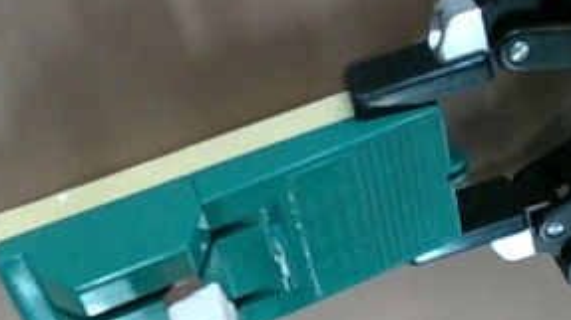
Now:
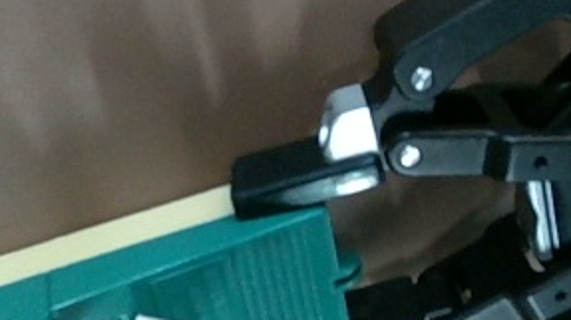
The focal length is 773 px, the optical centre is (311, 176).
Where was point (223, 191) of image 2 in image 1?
[344, 95]
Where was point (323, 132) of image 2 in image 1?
[434, 35]
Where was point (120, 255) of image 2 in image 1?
[253, 156]
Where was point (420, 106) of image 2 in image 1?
[529, 4]
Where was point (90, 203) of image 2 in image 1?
[217, 113]
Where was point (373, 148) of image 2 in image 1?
[483, 47]
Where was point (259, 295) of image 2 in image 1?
[380, 189]
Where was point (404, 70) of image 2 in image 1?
out of view
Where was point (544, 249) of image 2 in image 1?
out of view
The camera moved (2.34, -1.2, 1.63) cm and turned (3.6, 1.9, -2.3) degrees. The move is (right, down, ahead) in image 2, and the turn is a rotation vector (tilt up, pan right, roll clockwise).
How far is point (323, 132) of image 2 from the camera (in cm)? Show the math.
Same point in image 1: (434, 35)
Lens distortion: small
Corrected for the turn = (434, 35) rotated by (-3.6, -1.9, 2.3) degrees = (411, 90)
Disparity in x = 411 - 323 = 88 px
Pixels from centre = 411 - 311 = 100 px
Depth = (focal length × move right - pixels from centre × move ahead) / disparity = (773 × 2.34 - 100 × 1.63) / 88 = (1808.82 - 163) / 88 = 1645.82 / 88 = 18.7 cm
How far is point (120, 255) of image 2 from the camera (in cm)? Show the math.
Same point in image 1: (253, 156)
Lens distortion: small
Corrected for the turn = (253, 156) rotated by (-3.6, -1.9, 2.3) degrees = (227, 202)
Disparity in x = 227 - 120 = 107 px
Pixels from centre = 227 - 311 = -84 px
Depth = (focal length × move right - pixels from centre × move ahead) / disparity = (773 × 2.34 - (-84) × 1.63) / 107 = (1808.82 - (-136.92)) / 107 = 1945.74 / 107 = 18.2 cm
